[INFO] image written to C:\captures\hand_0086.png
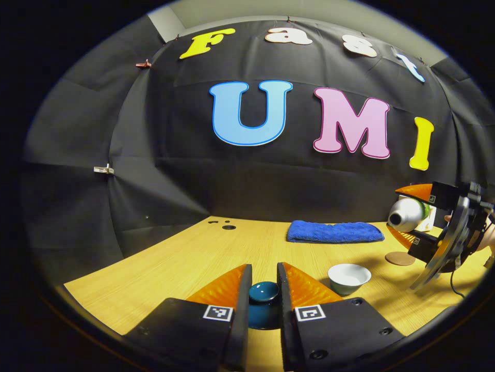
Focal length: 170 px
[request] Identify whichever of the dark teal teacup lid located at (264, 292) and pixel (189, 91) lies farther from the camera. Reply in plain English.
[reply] Between pixel (189, 91) and the dark teal teacup lid located at (264, 292), the one that lies farther from the camera is pixel (189, 91).
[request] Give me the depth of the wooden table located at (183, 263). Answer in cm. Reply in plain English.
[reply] The camera sees the wooden table located at (183, 263) at a depth of 31.3 centimetres.
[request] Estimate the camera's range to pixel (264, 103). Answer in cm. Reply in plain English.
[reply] Looking through the camera, pixel (264, 103) is about 58.7 centimetres away.
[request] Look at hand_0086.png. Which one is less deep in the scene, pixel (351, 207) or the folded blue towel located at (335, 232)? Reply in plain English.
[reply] In the depth comparison of pixel (351, 207) and the folded blue towel located at (335, 232), the closer one is the folded blue towel located at (335, 232).
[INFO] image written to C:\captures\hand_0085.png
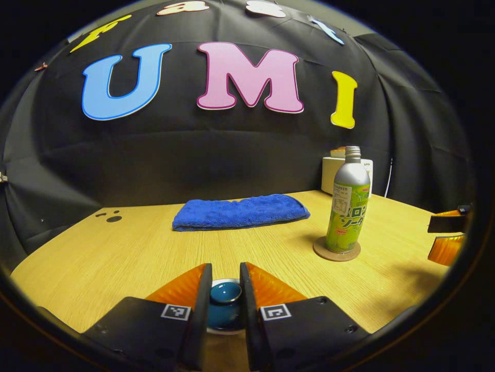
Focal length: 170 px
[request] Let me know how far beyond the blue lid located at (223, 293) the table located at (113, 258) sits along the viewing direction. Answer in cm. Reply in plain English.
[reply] Measured from the camera, the table located at (113, 258) sits behind the blue lid located at (223, 293) by 10.6 centimetres.
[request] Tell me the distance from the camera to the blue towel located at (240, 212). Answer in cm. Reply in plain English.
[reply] From where the picture was taken, the blue towel located at (240, 212) is about 42.5 centimetres away.
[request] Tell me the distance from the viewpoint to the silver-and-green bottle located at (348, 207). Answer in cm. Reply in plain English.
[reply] The silver-and-green bottle located at (348, 207) is at a depth of 22.3 centimetres.
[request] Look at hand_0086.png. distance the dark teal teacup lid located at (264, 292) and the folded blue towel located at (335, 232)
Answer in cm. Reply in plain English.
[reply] The distance from the dark teal teacup lid located at (264, 292) to the folded blue towel located at (335, 232) is 51.2 centimetres.
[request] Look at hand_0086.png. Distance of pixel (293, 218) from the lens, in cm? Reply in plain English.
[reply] From the lens, pixel (293, 218) is about 69.1 centimetres away.
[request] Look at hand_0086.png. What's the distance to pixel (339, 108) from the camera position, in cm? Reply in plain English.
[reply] Along the camera's viewing axis, pixel (339, 108) is 52.8 centimetres out.
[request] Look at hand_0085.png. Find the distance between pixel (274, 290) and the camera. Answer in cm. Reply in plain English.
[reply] Pixel (274, 290) sits 9.0 centimetres from the camera.
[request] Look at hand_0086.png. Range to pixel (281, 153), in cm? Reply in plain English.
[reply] The camera sees pixel (281, 153) at a depth of 62.9 centimetres.
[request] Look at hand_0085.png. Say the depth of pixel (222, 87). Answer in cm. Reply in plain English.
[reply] The depth of pixel (222, 87) is 42.2 centimetres.
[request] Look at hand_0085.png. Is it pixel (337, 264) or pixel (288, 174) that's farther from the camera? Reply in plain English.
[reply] Comparing pixel (288, 174) and pixel (337, 264), the more distant object is pixel (288, 174).
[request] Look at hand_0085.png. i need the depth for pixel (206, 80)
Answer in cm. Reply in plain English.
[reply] Relative to the camera, pixel (206, 80) sits at a depth of 40.3 centimetres.
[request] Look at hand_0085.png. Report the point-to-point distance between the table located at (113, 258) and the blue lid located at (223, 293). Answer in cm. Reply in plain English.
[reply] As the crow flies, the table located at (113, 258) to the blue lid located at (223, 293) is 26.3 centimetres.
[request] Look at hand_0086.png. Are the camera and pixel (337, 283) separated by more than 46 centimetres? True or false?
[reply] False.
